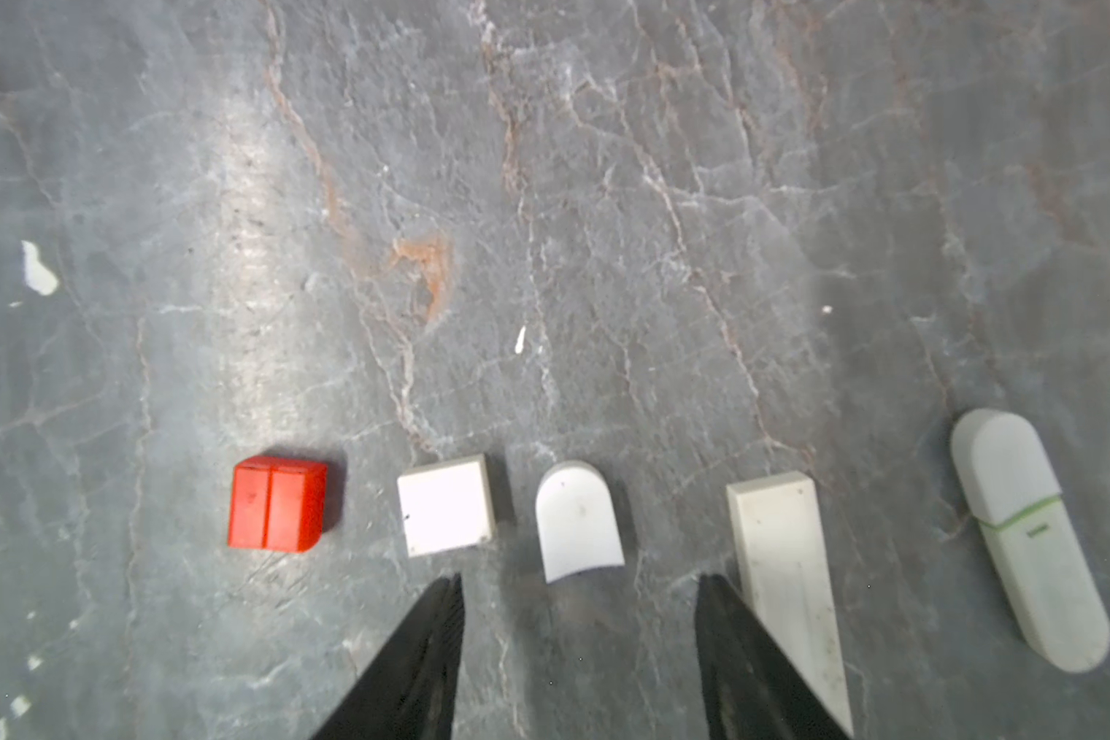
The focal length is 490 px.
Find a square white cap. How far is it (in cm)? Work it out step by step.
Pixel: (446, 506)
Endpoints: (401, 513), (491, 498)
Span in the image = sqrt((491 - 401)^2 + (513 - 498)^2) = 91 px
True span ≈ 1.9 cm
Depth = focal length * true span / span in the image = 490 * 1.9 / 91 = 10.2 cm
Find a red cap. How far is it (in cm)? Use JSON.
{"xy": [278, 506], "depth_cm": 10.2}
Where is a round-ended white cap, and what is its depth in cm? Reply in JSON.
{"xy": [579, 520], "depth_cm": 10.5}
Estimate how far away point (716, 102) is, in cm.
11.3
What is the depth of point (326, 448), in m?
0.110
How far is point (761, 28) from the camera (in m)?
0.113
